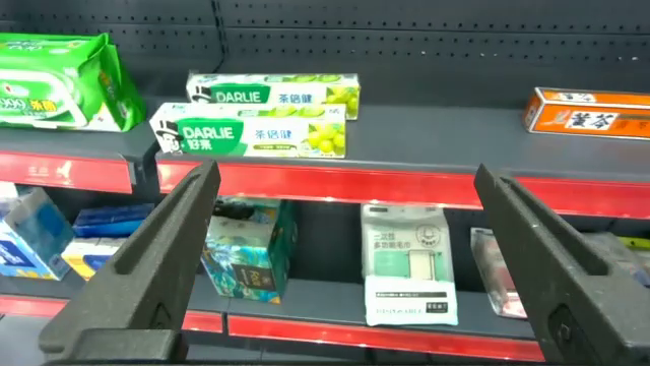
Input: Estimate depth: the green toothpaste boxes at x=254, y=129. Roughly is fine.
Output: 37 cm
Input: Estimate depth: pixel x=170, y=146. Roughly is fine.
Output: 40 cm
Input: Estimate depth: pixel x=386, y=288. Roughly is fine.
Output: 65 cm
